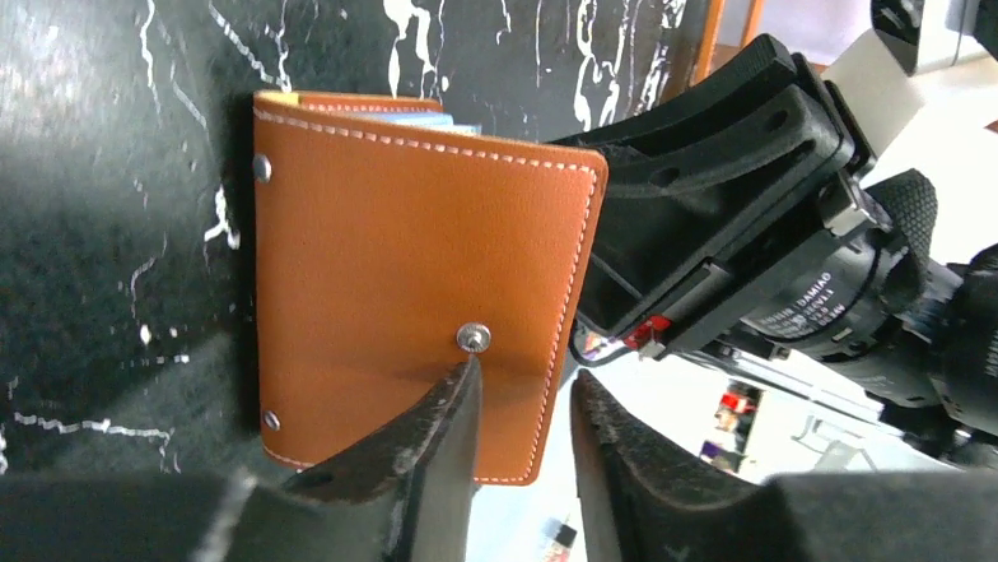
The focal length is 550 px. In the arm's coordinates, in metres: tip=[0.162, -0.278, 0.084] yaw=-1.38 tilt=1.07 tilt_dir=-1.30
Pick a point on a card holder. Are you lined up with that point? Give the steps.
Card holder: pixel (425, 227)
Spot straight below the gripper: (515, 369)
Gap right in the picture ≈ 0.000 m
Gap up in the picture ≈ 0.039 m
Picture right, in the arm's axes = (cos(yaw), sin(yaw)) = (cos(-1.38), sin(-1.38)) = (0.190, -0.982)
Picture up, in the arm's axes = (-sin(yaw), cos(yaw)) = (0.982, 0.190)
Move = gap right × picture right + gap up × picture up = 0.000 × (0.190, -0.982) + 0.039 × (0.982, 0.190) = (0.038, 0.007) m
New position = tip + move = (0.162, -0.278) + (0.038, 0.007) = (0.200, -0.271) m
Distance to move = √(0.038² + 0.007²) = 0.039 m
Lined up (within 0.02 m)? 0.039 ≥ 0.02, so no
